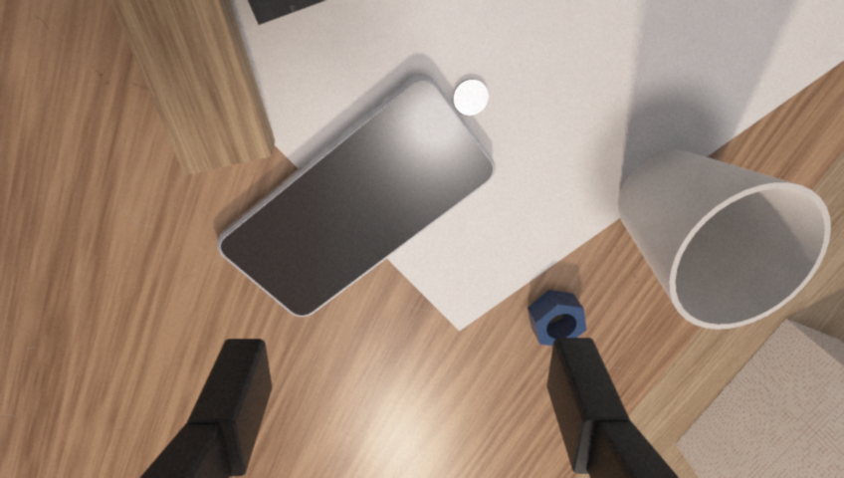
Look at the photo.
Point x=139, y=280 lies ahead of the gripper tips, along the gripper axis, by 14.6 cm.
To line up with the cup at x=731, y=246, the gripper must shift right.
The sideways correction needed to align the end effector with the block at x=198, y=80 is 9.3 cm to the left.
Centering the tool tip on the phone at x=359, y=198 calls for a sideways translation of 2.8 cm to the left.
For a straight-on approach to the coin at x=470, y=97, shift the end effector 3.2 cm to the right and 3.3 cm up.
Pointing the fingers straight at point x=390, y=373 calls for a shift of 1.5 cm to the left and 15.3 cm down.
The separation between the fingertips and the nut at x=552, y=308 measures 21.0 cm.
